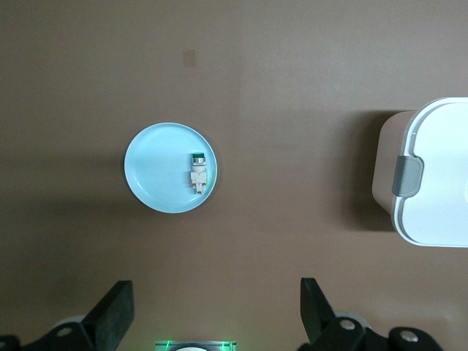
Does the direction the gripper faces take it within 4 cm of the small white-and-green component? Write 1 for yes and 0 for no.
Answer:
0
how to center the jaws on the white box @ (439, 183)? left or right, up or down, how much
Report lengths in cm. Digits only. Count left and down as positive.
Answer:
(-32.8, -2.9)
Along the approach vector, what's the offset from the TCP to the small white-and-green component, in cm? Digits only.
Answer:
39.1
